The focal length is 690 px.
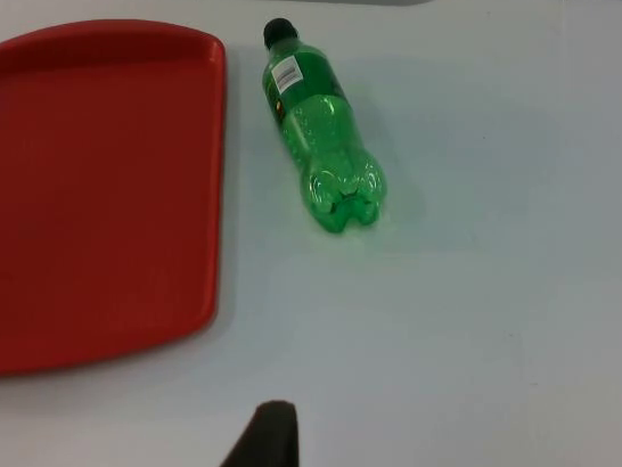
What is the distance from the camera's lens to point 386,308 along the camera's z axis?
0.468 meters

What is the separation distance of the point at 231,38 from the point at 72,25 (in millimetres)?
151

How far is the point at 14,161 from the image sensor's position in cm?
59.9

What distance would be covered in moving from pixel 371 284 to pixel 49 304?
0.740 feet

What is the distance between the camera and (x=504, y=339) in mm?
445

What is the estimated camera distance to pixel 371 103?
62.0cm

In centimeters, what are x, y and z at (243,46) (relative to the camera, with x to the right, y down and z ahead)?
(-6.6, -18.4, 69.6)

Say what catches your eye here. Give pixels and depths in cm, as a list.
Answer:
- tray [79,183]: 57.3 cm

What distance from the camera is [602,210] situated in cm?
51.4

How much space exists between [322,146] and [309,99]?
4.5 centimetres

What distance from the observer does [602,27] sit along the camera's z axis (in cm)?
67.1

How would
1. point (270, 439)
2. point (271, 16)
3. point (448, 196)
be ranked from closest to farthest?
1. point (270, 439)
2. point (448, 196)
3. point (271, 16)

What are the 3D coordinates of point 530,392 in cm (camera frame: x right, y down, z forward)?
(13.3, 9.7, 41.8)

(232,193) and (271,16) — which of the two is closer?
(232,193)

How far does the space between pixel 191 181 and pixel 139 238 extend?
0.225ft

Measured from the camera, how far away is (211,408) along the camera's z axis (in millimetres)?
428

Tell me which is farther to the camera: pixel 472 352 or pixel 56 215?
pixel 56 215

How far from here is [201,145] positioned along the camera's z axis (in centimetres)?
59.6
